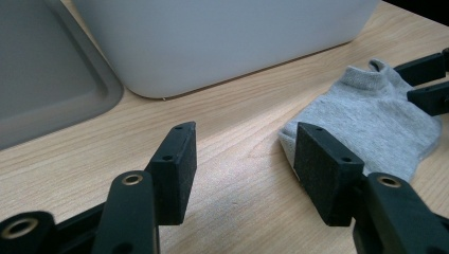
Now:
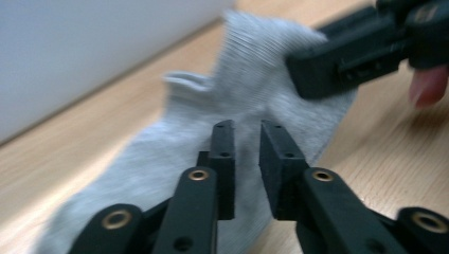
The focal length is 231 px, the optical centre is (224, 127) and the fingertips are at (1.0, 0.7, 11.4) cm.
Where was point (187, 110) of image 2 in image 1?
[370, 68]
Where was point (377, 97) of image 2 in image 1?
out of view
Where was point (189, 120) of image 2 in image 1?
[372, 80]
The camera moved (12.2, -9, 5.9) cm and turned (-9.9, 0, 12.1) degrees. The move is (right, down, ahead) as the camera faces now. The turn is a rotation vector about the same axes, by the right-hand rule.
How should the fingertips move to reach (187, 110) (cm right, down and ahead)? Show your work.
Match in image 1: (370, 68)
Lens distortion: small
Corrected for the turn = (370, 68) rotated by (9.9, 0, -12.1) degrees = (360, -9)
Shift in x = 360 − 187 = 173 px
Pixels from centre = 360 − 224 = 136 px
Depth = (focal length × move right − pixels from centre × move ahead) / shift = (231 × 12.2 − 136 × 5.9) / 173 = (2818.2 − 802.4) / 173 = 2015.8 / 173 = 11.7 cm
Right of the camera = (x − centre x) × depth / focal length = (187 − 224) × 11.7 / 231 = -1.9 cm
Down from the camera = (y − centre y) × depth / focal length = (110 − 127) × 11.7 / 231 = -0.9 cm
Offset = (right, down, depth) − fingertips = (-1.9, -0.9, 11.7) − (1.0, 0.7, 11.4) = (-2.9, -1.6, 0.3) cm
Between the fingers? maybe
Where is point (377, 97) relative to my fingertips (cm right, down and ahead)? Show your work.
Match in image 1: out of view, so can't triangulate
Depth by eye ≈ 15.5 cm
Right of the camera = (x − centre x) × depth / focal length = (377 − 224) × 15.5 / 231 = 10.3 cm
Down from the camera = (y − centre y) × depth / focal length = (97 − 127) × 15.5 / 231 = -2.0 cm
Offset = (right, down, depth) − fingertips = (10.3, -2.0, 15.5) − (1.0, 0.7, 11.4) = (9.3, -2.7, 4.1) cm
Between the fingers? no
